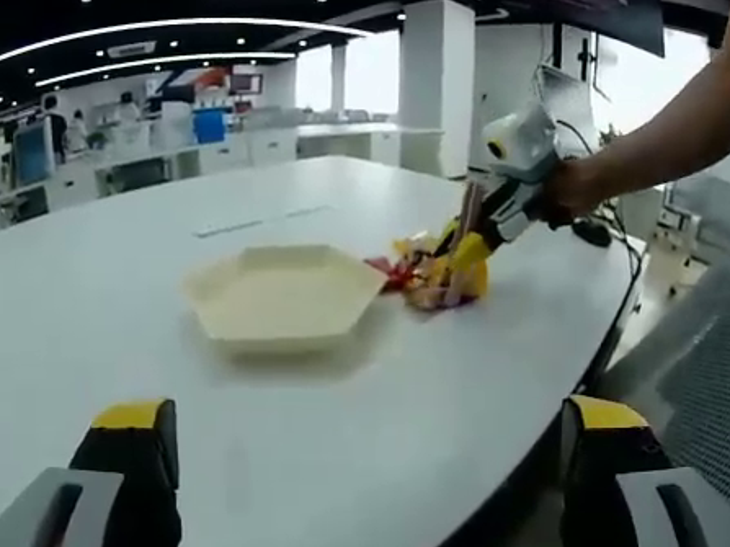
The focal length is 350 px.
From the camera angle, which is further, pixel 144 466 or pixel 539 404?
pixel 539 404

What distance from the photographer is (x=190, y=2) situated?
3207 mm

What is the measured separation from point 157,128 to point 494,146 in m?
2.560

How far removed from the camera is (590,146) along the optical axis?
3.059 feet

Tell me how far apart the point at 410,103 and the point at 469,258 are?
4.574 m

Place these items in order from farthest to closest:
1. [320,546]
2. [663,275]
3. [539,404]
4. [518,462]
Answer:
[663,275] → [539,404] → [518,462] → [320,546]

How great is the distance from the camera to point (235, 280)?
41.3cm

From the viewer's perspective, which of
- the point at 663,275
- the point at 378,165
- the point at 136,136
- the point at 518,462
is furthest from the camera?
the point at 663,275

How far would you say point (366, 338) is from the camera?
0.339 meters

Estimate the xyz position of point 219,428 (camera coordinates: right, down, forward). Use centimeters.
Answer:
(-11.0, 11.9, 22.7)

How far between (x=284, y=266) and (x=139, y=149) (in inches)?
88.86

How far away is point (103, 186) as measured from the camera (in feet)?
6.722

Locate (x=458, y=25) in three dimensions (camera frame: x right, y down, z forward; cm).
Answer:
(122.8, -324.6, 356.8)

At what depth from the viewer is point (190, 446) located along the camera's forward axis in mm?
207

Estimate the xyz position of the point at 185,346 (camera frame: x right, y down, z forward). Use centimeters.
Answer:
(-18.0, 7.6, 31.0)

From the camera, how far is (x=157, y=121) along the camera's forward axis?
2030 mm

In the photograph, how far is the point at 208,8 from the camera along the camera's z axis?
141.45 inches

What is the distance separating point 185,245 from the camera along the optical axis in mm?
539

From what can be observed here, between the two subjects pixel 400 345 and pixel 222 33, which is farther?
pixel 222 33

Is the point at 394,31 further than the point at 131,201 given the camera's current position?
Yes

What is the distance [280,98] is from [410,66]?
2746 millimetres

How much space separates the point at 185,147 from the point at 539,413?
2610mm

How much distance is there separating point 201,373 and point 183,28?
21.317 ft
